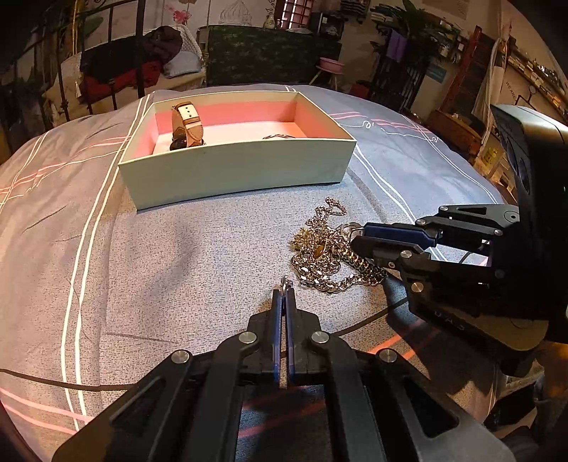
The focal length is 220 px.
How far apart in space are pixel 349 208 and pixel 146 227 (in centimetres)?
17.6

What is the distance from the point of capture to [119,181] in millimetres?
183

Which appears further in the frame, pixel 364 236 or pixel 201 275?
pixel 364 236

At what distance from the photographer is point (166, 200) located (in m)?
0.16

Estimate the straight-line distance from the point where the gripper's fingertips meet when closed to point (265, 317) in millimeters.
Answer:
38

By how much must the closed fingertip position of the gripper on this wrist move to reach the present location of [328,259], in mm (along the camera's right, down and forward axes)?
(31, -21, 21)

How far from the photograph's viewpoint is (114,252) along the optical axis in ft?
0.42

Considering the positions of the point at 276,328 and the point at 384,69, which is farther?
the point at 384,69

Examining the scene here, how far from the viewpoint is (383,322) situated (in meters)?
0.12

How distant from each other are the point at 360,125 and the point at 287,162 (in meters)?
0.26

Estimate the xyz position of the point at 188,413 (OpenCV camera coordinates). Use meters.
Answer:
(-0.030, 0.054, 0.047)

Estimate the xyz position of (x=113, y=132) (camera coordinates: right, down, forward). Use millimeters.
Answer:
(-286, -180, 247)

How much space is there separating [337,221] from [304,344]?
122 millimetres

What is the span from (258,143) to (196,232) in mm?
80

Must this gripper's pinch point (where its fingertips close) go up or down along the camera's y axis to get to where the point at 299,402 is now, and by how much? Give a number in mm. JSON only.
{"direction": "down", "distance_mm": 47}

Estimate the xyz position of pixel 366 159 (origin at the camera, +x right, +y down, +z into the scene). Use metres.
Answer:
(0.110, -0.106, 0.261)

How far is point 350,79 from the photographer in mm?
2355

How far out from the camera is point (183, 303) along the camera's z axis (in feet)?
0.38

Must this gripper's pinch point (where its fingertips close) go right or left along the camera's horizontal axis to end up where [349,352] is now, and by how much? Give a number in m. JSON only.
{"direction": "right", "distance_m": 0.023}

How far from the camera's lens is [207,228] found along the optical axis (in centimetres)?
15.3

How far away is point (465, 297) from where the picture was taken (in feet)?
0.25

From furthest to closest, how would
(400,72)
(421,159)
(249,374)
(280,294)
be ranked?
1. (400,72)
2. (421,159)
3. (280,294)
4. (249,374)

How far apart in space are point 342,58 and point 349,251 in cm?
348.1

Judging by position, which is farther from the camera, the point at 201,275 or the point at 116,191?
the point at 116,191

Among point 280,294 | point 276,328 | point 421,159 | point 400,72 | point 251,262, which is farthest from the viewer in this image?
point 400,72

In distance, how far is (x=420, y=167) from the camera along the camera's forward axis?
290 millimetres

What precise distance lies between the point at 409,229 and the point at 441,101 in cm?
272.0
